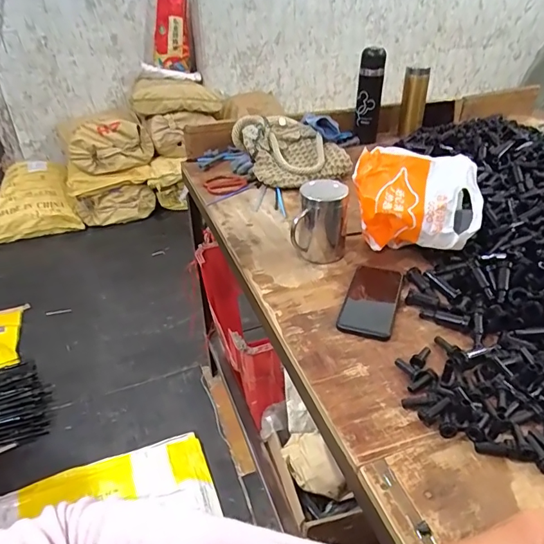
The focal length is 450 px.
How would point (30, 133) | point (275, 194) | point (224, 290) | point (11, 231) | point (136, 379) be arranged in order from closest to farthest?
1. point (275, 194)
2. point (224, 290)
3. point (136, 379)
4. point (11, 231)
5. point (30, 133)

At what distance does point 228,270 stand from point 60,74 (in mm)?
1586

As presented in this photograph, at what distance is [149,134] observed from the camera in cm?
209.7

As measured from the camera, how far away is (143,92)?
2052 millimetres

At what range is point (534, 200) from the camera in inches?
30.97

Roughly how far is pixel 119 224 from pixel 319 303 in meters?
1.806

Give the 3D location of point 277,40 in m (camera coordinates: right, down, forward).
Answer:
(0.029, -1.223, 2.389)

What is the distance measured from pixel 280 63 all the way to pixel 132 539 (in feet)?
8.398

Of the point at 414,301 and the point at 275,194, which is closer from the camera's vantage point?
the point at 414,301

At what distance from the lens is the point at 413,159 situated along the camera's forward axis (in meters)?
0.730

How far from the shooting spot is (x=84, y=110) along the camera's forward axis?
7.503 feet

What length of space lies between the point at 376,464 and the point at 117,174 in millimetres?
2024

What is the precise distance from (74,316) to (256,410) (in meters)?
0.967

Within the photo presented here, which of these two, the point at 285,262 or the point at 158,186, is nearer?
the point at 285,262

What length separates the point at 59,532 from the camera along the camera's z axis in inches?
11.94

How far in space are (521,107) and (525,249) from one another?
2.806ft

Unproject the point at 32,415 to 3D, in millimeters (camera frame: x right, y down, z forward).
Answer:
(-710, 424, 1338)

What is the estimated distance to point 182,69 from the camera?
2.261m

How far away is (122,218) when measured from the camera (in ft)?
7.394

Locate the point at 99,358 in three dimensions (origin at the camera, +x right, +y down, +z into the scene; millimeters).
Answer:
(-602, 303, 1580)

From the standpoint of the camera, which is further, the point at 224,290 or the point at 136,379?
the point at 136,379

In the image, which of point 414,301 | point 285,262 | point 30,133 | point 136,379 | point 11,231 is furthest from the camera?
point 30,133

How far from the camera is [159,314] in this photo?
1.729 meters
